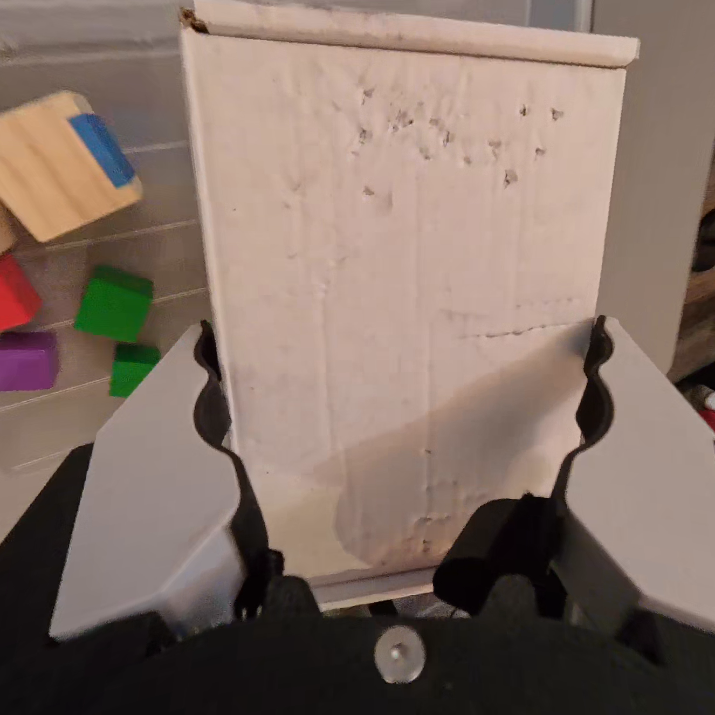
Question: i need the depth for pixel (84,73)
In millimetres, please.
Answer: 191 millimetres

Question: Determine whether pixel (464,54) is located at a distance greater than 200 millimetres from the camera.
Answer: no

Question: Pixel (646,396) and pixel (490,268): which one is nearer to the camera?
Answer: pixel (646,396)

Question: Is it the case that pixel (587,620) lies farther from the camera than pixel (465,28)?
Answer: no

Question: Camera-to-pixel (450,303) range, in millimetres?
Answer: 114 millimetres

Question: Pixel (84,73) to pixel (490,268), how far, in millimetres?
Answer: 190 millimetres

